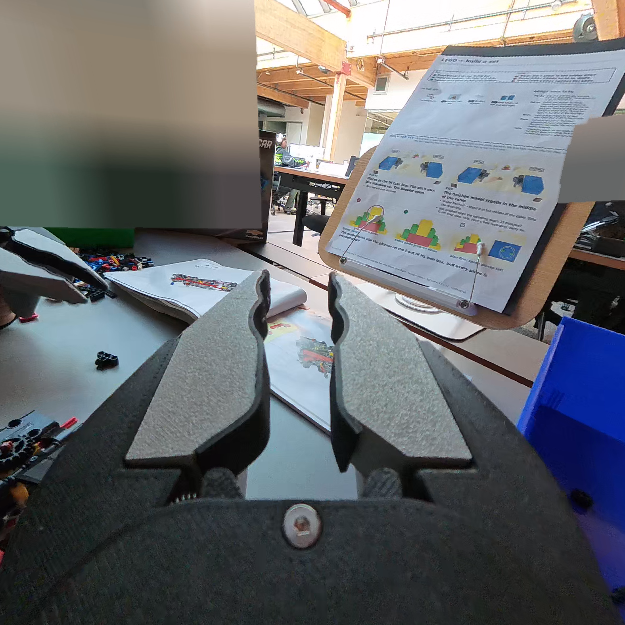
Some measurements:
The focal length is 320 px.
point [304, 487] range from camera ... 23 cm
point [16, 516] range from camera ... 16 cm
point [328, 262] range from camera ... 55 cm
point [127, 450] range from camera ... 6 cm
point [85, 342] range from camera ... 34 cm
